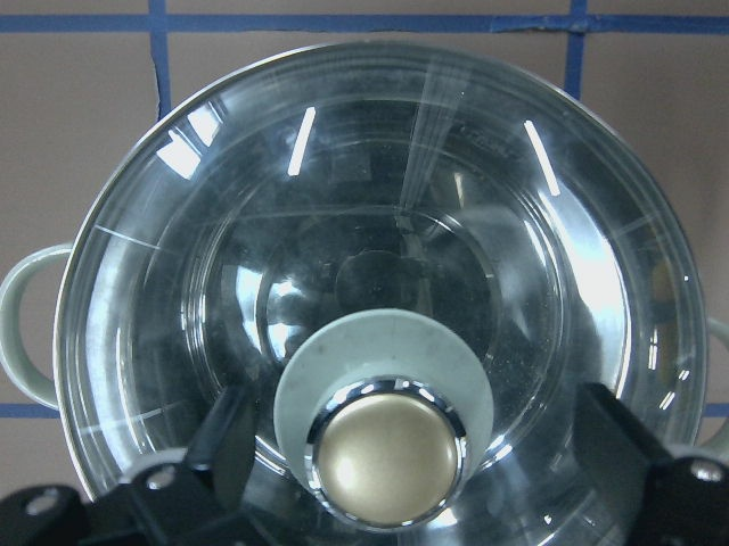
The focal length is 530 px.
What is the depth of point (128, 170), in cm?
18.7
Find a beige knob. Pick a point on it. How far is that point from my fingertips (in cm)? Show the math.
Where the fingertips would meet: at (412, 400), depth ~ 15.9 cm
Beige knob: at (388, 454), depth ~ 13.9 cm
Ahead = object depth - fingertip depth = 13.9 - 15.9 = -2.0 cm
Right of the fingertips ~ -0.8 cm
Down from the fingertips ~ 0.9 cm
Distance = sqrt(ahead**2 + right**2 + down**2) = sqrt((-2.0)**2 + (-0.8)**2 + 0.9**2) = 2.3 cm
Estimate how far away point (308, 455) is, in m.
0.142
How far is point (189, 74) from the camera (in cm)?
30.9
